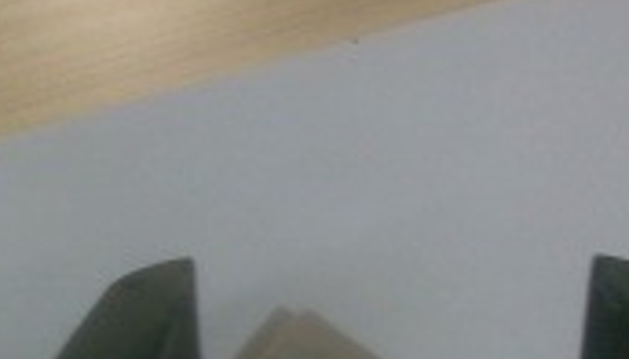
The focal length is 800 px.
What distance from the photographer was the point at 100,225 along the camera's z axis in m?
0.16

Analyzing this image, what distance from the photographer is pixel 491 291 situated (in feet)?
0.54

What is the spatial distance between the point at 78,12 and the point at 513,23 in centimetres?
12.0

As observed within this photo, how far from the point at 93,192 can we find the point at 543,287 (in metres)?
0.10

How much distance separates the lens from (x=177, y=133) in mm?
177

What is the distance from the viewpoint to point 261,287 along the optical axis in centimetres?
15.6

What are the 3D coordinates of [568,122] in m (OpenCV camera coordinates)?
(0.062, -0.013, 0.197)

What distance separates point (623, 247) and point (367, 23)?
106 mm

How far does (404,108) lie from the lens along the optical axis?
19.1 cm

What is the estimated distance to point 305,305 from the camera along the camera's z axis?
15.5cm

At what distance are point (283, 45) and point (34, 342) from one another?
4.73 inches

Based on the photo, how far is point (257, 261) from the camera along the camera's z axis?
0.523 ft

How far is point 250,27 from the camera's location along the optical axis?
0.770 ft

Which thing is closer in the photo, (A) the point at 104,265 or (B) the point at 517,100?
(A) the point at 104,265

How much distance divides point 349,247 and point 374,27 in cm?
9.8

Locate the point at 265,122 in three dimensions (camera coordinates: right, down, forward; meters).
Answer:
(-0.011, -0.012, 0.183)

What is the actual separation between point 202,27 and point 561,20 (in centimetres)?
9.9

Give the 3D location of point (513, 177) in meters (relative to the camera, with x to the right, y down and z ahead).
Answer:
(0.046, 0.000, 0.183)

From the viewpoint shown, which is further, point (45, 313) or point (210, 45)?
point (210, 45)

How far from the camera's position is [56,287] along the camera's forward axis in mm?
150
